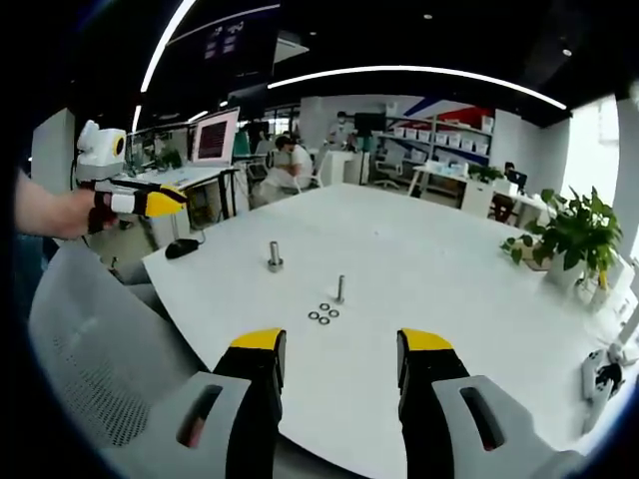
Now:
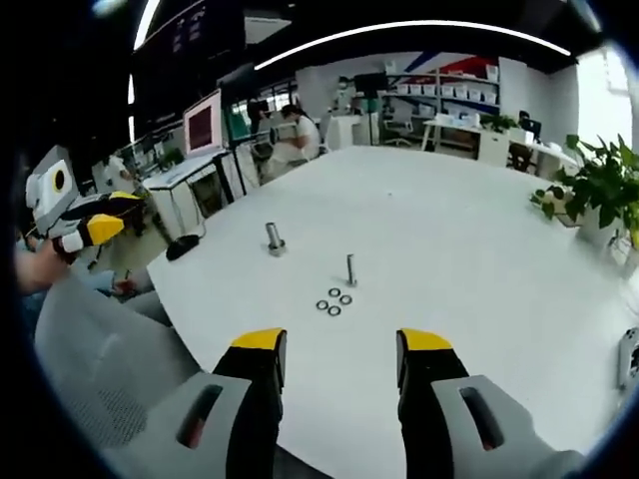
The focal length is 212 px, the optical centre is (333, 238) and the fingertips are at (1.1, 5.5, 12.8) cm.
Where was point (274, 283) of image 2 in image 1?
[271, 294]
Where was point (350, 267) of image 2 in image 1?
[341, 287]
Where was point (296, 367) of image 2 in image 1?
[292, 368]
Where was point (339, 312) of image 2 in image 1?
[328, 322]
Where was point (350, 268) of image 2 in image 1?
[341, 288]
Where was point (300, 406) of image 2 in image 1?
[298, 403]
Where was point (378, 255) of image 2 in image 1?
[364, 281]
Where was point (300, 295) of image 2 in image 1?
[292, 307]
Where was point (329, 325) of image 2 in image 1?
[321, 333]
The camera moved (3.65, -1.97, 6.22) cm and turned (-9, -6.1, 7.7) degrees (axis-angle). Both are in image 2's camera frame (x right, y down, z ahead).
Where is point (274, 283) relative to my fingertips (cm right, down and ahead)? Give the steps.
In image 1: (271, 294)
Lens distortion: small
Corrected for the turn = (271, 294) rotated by (9, 6.1, -7.7) degrees = (302, 265)
Parallax in x = 302 − 274 = 28 px
Pixels from centre = 302 − 333 = -31 px
Depth = (focal length × move right − pixels from centre × move ahead) ÷ parallax = (212 × 3.65 − (-31) × 6.22) ÷ 28 = (773.8 − (-192.82)) ÷ 28 = 966.62 ÷ 28 = 34.5 cm
Right of the camera ≈ -10.2 cm
Down from the camera ≈ 7.7 cm
From the fingertips = (right, down, depth) − fingertips = (-10.2, 7.7, 34.5) − (1.1, 5.5, 12.8) = (-11.3, 2.2, 21.7) cm
Is that point where the fingertips would close? no
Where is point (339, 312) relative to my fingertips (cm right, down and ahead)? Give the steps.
In image 1: (328, 322)
Lens distortion: too large to triangulate
Depth by eye ≈ 28.0 cm
Right of the camera ≈ 0.8 cm
Down from the camera ≈ 10.1 cm
From the fingertips = (right, down, depth) − fingertips = (0.8, 10.1, 28.0) − (1.1, 5.5, 12.8) = (-0.3, 4.6, 15.2) cm
Is that point where the fingertips would close? no
